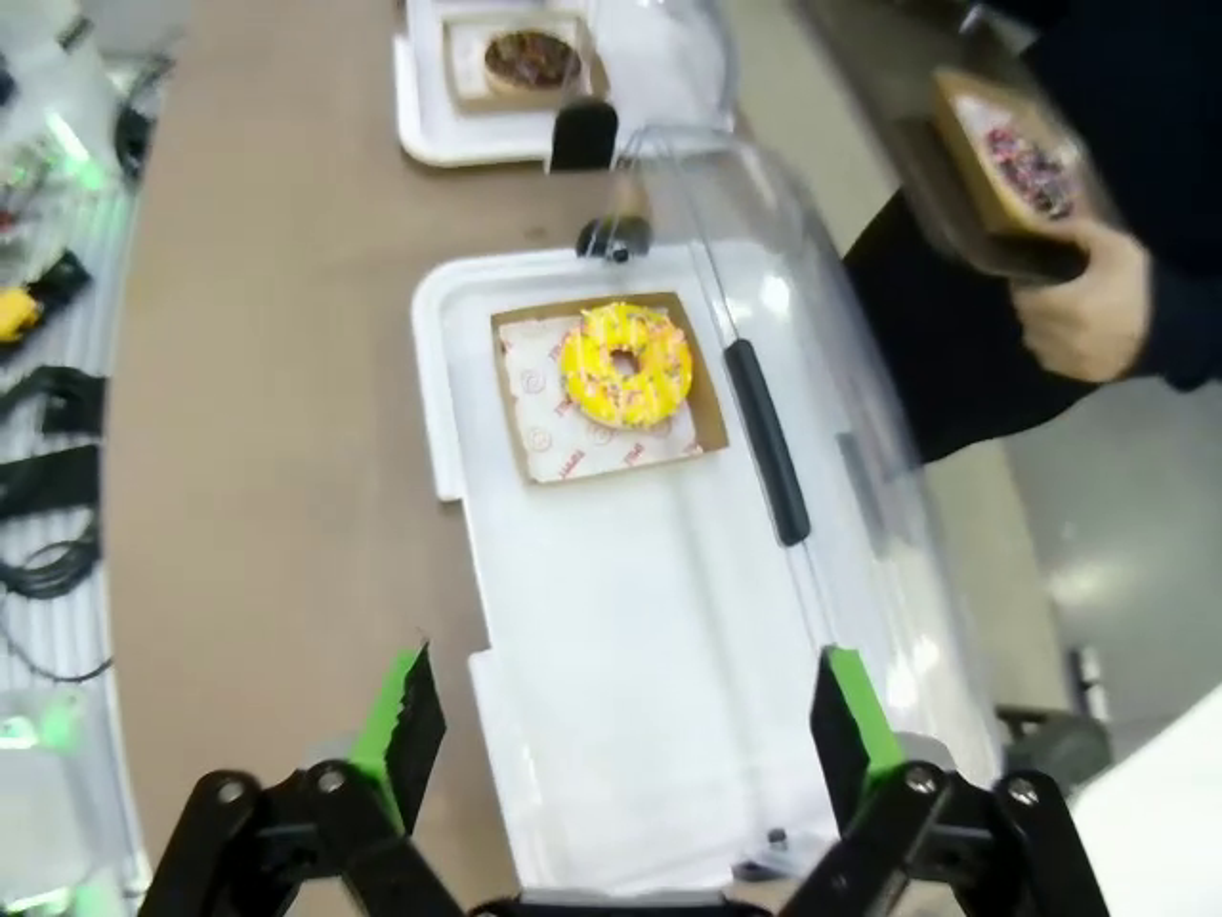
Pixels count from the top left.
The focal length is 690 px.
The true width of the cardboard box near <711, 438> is 14.8 centimetres.
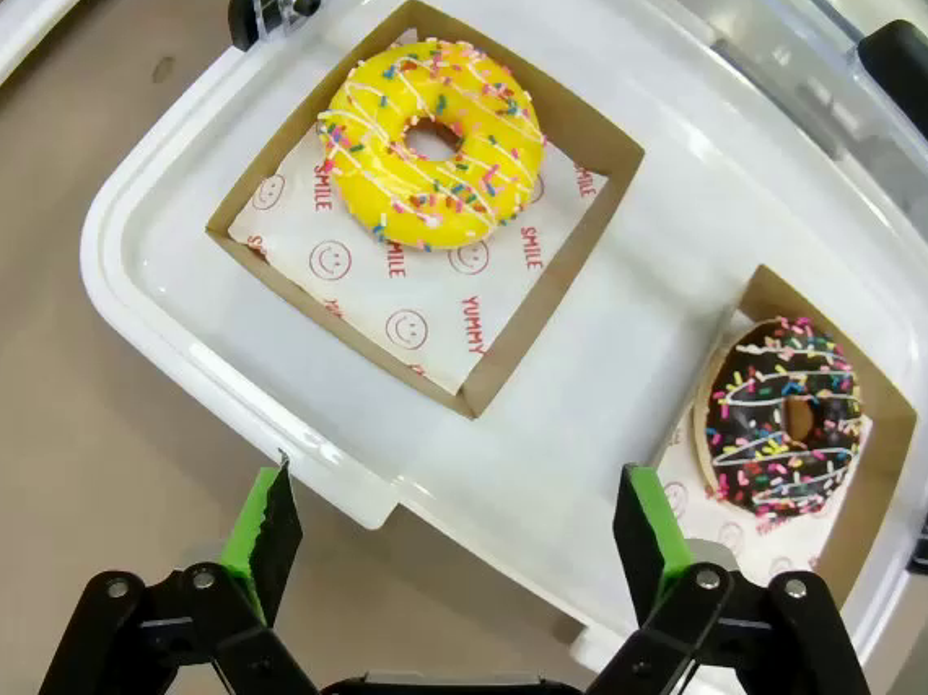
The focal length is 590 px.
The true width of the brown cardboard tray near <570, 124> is 13.5 centimetres.
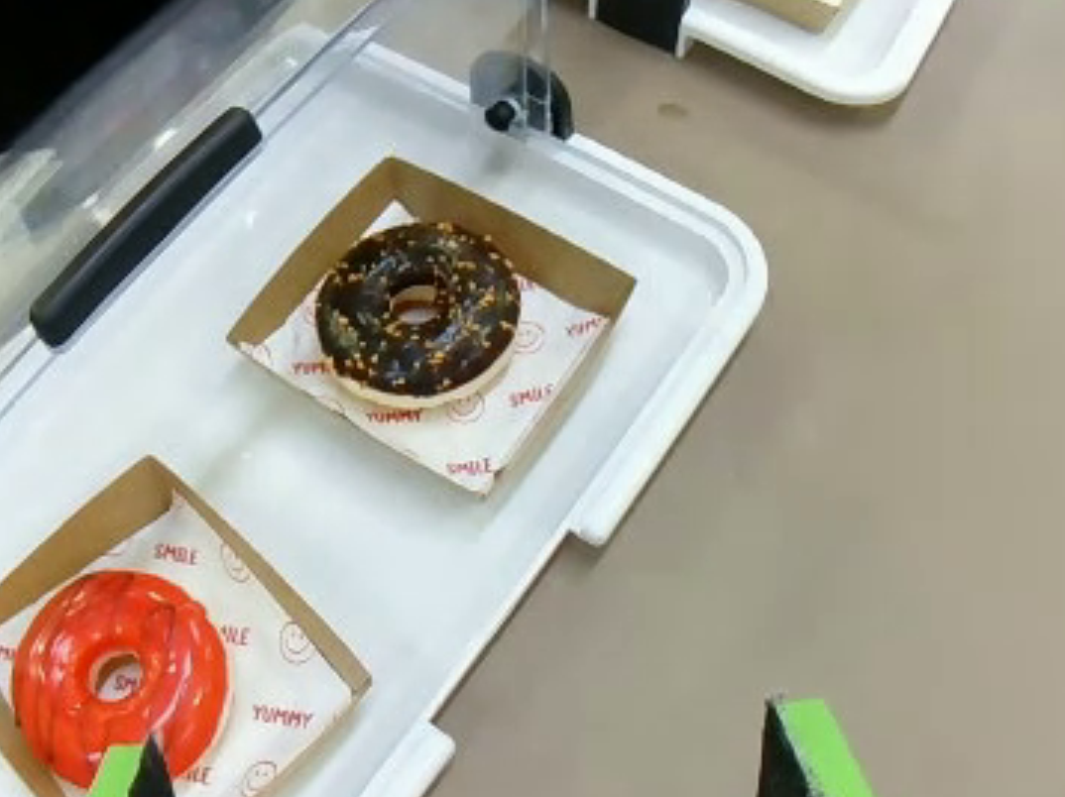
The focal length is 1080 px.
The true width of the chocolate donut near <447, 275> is 9.1 centimetres.
